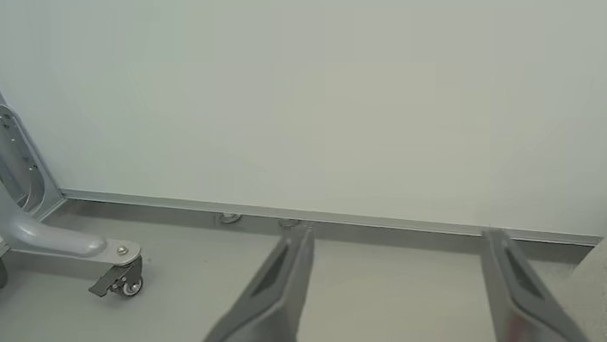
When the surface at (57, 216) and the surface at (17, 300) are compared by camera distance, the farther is the surface at (57, 216).
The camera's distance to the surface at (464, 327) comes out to fifty-four centimetres.
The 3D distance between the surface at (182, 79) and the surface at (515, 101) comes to forty-four centimetres.
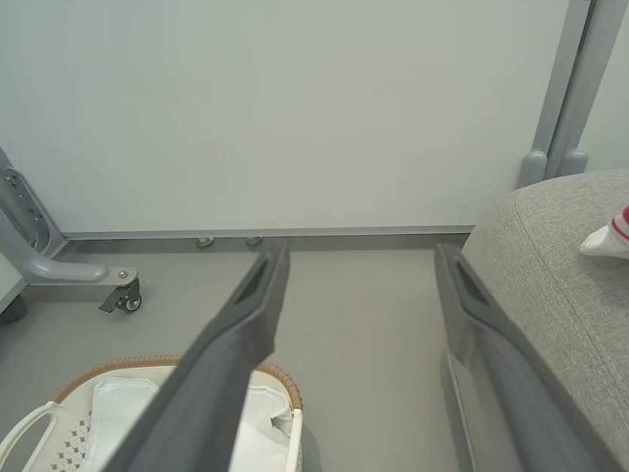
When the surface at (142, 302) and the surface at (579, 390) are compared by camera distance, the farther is the surface at (142, 302).
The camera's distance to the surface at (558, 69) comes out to fifty centimetres.
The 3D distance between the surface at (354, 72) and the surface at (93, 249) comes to seventy-three centimetres.
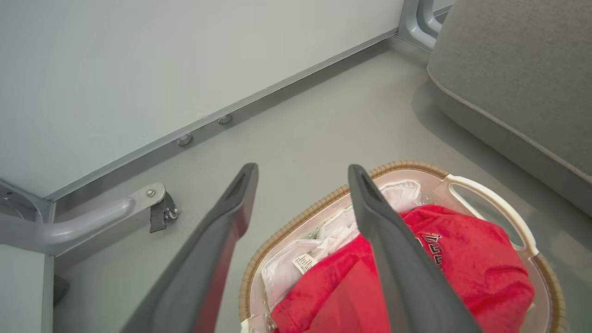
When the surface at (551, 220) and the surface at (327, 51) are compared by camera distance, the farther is the surface at (327, 51).
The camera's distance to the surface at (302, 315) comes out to twenty-three centimetres.
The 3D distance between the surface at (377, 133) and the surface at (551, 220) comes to thirty-four centimetres.
